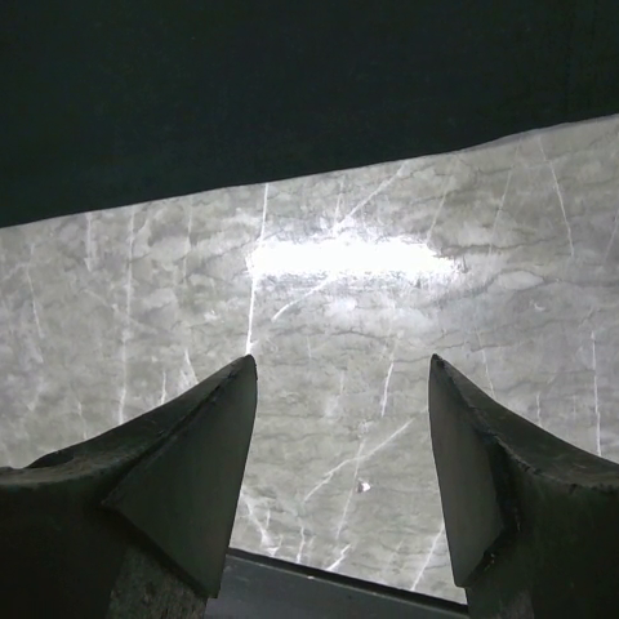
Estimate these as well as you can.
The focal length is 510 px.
tool tip to the black cloth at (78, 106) (centimeters): 19.8
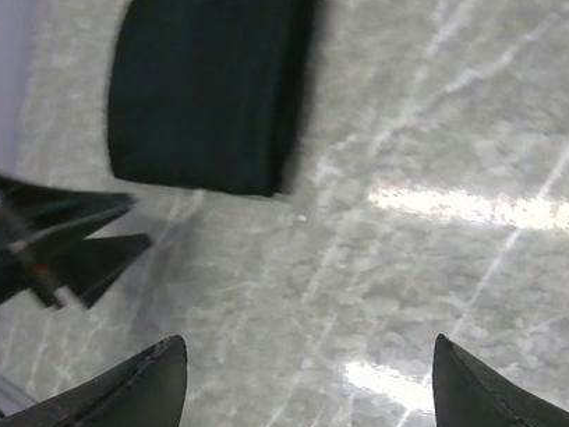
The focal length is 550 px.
tool tip to the black cloth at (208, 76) (centimeters): 35.7
